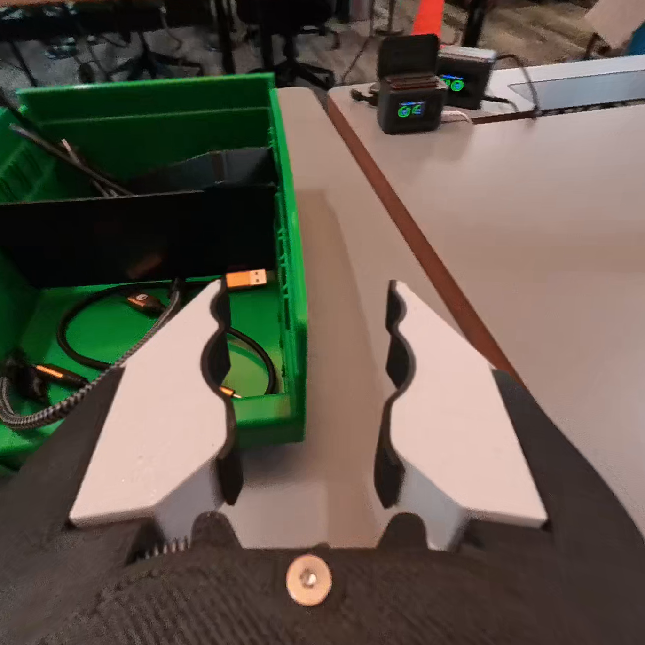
Which is closer to the camera if you compare point (263,503) and point (634,193)?
Answer: point (263,503)
What depth does the camera see point (344,504) at, in inches? Number only.
Answer: 8
Point (381,208) — depth, in inches? Number only.
Answer: 14
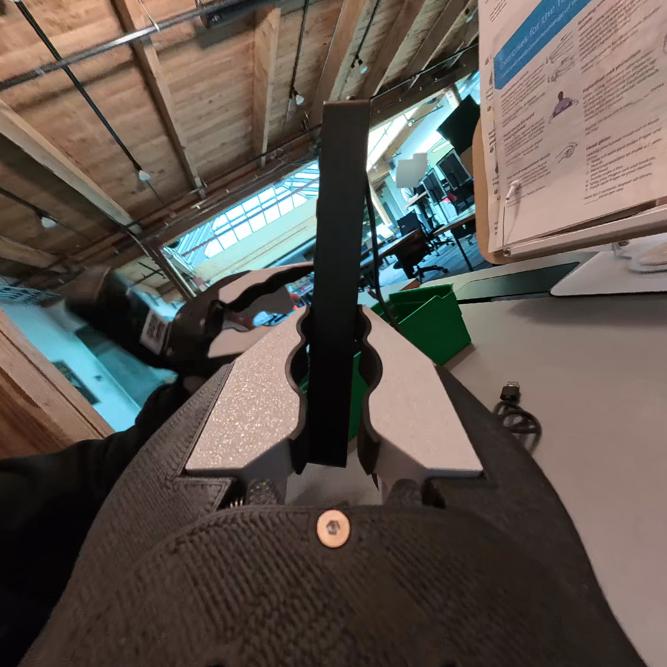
Which is closer to the camera if you compare point (282,106) and point (480,463)?
Answer: point (480,463)
What depth does the camera see point (572,562) at, in inches? Number only.
Answer: 2
Point (417,306) — depth, in inches? Number only.
Answer: 21
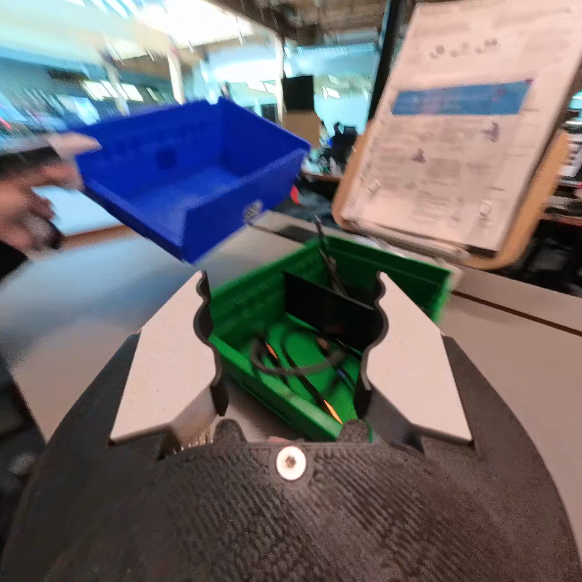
Which is closer to the camera if you compare point (205,3) and point (269,289)?
Answer: point (269,289)
What depth does the camera see point (576,498) at, in inches? Number only.
Answer: 9
Point (403,375) — depth, in inches? Number only.
Answer: 3
